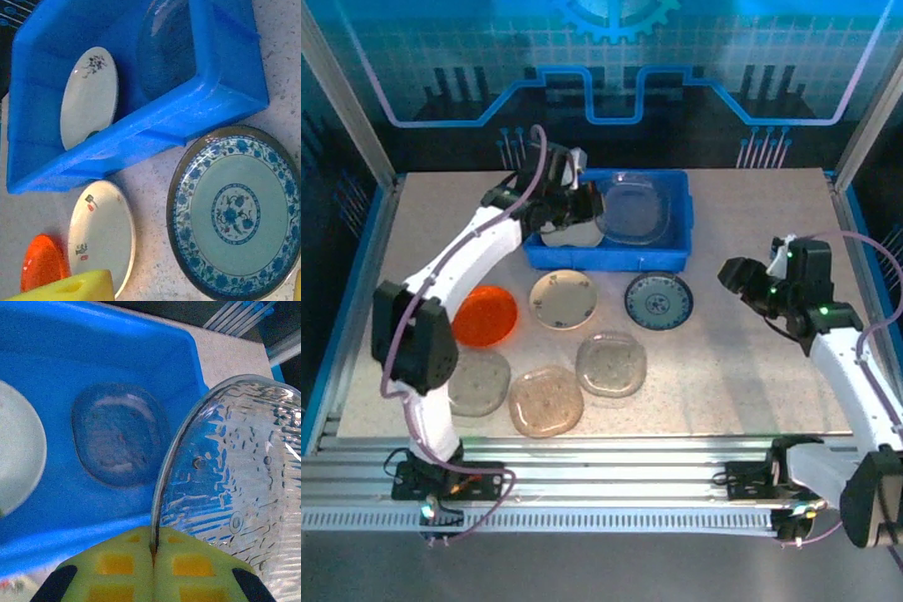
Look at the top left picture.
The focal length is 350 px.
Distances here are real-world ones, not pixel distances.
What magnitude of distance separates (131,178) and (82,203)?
9.7cm

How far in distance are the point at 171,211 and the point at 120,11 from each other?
28.9 centimetres

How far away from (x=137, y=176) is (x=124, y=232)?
70 mm

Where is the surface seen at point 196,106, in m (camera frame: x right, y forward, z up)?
(0.035, 0.263, 0.033)

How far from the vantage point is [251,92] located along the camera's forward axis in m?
0.263

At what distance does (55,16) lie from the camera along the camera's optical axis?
487 mm

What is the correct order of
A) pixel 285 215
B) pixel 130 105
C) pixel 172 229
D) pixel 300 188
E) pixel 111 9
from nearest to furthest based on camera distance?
1. pixel 300 188
2. pixel 285 215
3. pixel 172 229
4. pixel 130 105
5. pixel 111 9

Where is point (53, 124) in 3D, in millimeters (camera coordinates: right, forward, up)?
(-141, 531, 38)

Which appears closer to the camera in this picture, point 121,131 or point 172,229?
point 121,131

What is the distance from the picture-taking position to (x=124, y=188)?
44.0 centimetres

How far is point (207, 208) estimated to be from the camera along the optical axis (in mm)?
322

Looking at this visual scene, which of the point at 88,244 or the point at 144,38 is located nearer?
the point at 144,38

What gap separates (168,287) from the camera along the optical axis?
35.4cm

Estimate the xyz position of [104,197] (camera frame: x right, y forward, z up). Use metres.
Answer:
(-0.058, 0.458, -0.061)

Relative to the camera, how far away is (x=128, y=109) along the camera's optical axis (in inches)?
17.47

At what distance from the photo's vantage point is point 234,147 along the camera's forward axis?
304 millimetres

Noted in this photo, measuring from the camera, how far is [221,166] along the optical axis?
316mm

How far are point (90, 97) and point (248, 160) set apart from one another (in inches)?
11.08

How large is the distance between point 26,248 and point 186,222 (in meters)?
0.422

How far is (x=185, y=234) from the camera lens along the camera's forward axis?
0.333 metres

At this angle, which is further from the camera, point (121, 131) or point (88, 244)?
point (88, 244)

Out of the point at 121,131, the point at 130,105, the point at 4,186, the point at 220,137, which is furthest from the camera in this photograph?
the point at 4,186

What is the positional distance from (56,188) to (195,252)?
0.777ft
